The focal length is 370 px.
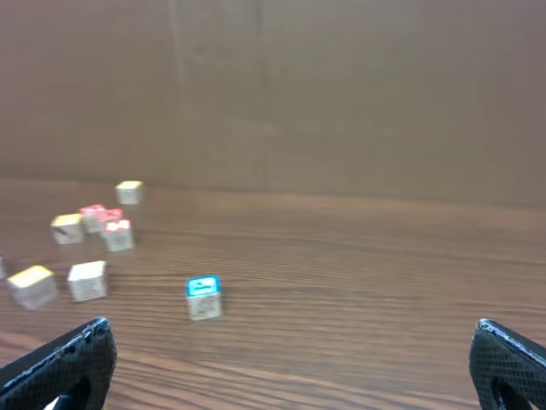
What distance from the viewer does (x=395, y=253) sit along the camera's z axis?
18.28 inches

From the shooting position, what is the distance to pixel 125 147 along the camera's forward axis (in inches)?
27.42

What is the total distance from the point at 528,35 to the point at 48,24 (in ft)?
2.42

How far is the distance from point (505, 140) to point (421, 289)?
28.8cm

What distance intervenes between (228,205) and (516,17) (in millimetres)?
485

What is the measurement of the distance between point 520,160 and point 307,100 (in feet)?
1.08

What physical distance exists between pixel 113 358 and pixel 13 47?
0.78 meters

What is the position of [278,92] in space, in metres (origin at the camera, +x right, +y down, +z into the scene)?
(0.009, -0.176, 0.580)

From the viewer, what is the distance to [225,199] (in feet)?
2.08

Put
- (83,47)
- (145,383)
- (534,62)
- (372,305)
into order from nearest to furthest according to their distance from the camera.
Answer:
(145,383) < (372,305) < (534,62) < (83,47)

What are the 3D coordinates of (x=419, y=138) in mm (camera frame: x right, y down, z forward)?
(224, -102, 553)

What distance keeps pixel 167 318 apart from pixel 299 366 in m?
0.15

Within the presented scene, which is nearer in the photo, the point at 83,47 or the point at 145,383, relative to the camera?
the point at 145,383

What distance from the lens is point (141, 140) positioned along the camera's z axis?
2.235ft

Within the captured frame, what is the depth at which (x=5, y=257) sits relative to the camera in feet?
1.64

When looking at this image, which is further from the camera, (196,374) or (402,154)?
(402,154)

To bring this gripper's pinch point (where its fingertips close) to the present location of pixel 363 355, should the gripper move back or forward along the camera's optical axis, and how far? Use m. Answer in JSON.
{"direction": "forward", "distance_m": 0.227}

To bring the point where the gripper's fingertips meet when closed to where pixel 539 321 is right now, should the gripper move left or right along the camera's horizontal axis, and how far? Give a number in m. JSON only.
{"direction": "right", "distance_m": 0.255}

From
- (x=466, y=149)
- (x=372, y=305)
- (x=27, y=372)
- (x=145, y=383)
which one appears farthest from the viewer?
(x=466, y=149)

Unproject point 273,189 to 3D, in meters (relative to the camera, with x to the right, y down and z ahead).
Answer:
(0.002, -0.027, 0.654)

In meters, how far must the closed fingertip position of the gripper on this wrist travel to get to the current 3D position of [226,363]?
0.26

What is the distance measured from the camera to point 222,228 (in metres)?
0.55

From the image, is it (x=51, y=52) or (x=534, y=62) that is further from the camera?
(x=51, y=52)

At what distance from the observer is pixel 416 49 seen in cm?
50.3

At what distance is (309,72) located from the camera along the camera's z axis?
0.55m

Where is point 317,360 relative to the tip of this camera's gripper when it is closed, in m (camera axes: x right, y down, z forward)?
(0.035, 0.101, 0.225)

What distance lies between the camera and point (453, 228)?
513 millimetres
